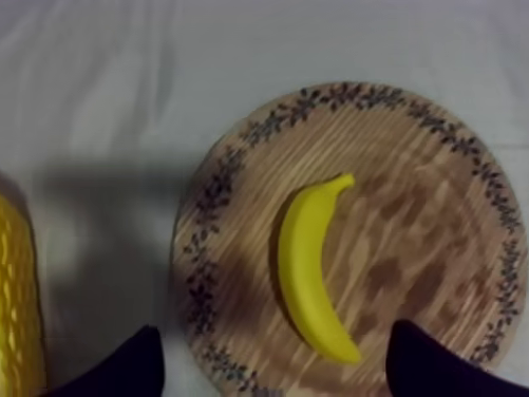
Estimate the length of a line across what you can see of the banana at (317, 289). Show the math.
Actual size ~ 14.6 cm
Opposite edges: (314, 184), (320, 355)
Size in pixels = sqrt((320 - 314)**2 + (355 - 184)**2) = 171 px
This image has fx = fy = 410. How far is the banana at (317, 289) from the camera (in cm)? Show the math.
Distance from the camera = focal length * actual size / size in pixels = 410 * 14.6 / 171 = 35.0 cm
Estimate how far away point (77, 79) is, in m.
0.366
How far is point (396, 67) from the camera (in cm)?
39.9
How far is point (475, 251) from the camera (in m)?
0.363
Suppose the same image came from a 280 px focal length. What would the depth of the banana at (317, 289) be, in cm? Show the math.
Distance from the camera = focal length * actual size / size in pixels = 280 * 14.6 / 171 = 23.9 cm
